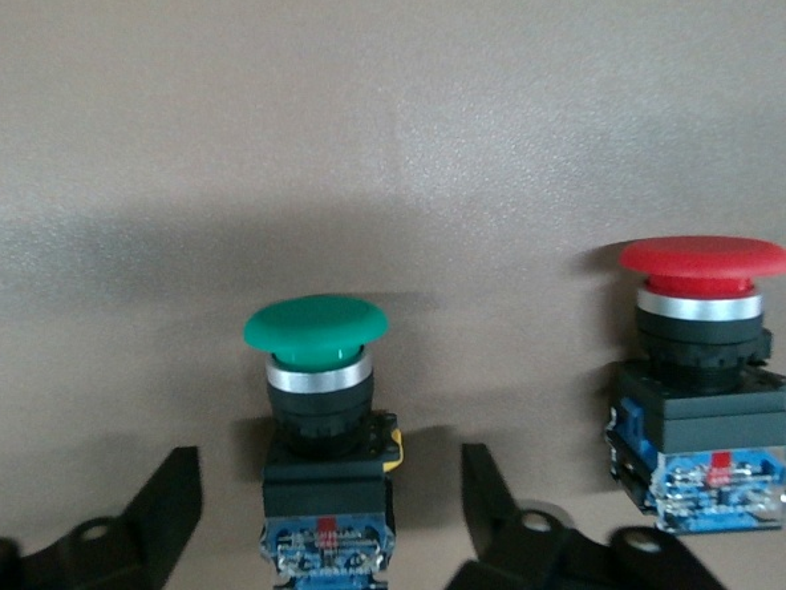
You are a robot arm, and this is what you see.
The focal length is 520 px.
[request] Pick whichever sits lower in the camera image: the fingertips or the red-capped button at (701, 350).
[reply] the fingertips
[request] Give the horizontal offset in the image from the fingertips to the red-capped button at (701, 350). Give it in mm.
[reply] right 97 mm
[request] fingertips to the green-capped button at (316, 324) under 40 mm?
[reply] nope
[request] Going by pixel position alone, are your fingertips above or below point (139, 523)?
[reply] above
